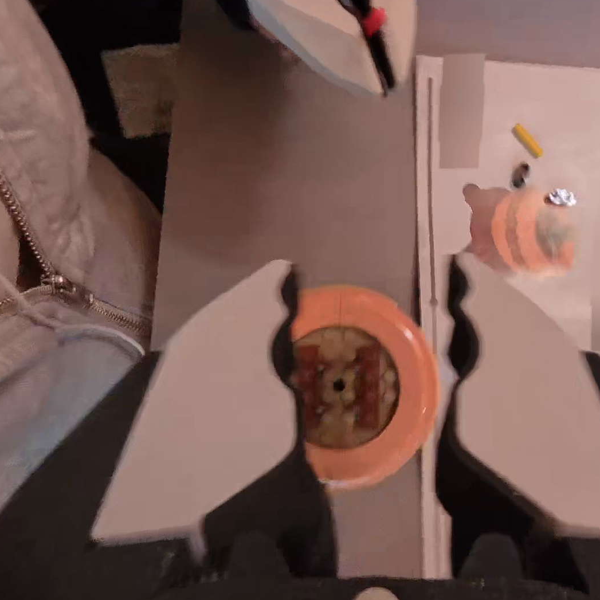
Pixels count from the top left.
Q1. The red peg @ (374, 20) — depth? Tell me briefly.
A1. Around 146 millimetres.

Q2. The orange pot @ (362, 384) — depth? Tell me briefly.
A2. Around 177 millimetres.

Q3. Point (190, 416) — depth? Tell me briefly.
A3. Around 82 millimetres.

